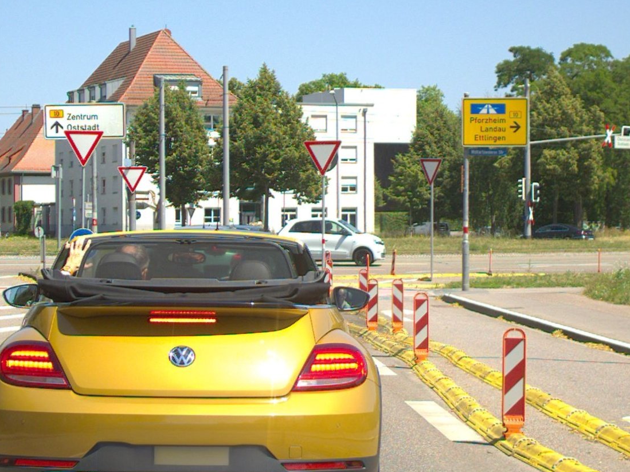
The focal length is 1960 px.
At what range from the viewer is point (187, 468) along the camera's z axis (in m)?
8.15

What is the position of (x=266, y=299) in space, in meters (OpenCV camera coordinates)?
(-0.21, 0.27, 8.48)

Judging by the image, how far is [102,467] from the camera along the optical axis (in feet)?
26.4

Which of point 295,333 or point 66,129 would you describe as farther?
point 66,129

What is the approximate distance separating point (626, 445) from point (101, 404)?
5906 mm

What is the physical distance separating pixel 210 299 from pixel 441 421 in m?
6.51

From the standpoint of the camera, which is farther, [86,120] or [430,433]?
[86,120]

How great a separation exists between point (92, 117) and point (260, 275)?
116ft

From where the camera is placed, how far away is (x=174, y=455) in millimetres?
8088

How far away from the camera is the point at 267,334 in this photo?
8363 mm

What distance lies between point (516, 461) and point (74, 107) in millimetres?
32813

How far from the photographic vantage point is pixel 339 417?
8173mm

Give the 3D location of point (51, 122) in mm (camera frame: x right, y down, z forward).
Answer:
(-5910, -2534, 43981)

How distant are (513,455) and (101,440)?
211 inches

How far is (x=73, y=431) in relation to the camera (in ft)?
26.2

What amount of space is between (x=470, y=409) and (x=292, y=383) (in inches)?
274

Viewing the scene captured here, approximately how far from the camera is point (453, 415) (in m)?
15.4

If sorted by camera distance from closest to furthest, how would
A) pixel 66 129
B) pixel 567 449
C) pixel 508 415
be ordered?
pixel 567 449
pixel 508 415
pixel 66 129

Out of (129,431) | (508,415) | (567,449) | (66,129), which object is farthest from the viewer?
(66,129)

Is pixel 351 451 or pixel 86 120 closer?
pixel 351 451

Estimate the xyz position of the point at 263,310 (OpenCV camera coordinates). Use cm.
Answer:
(-22, 32, 851)

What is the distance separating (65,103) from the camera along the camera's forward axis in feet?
145

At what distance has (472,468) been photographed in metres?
12.1
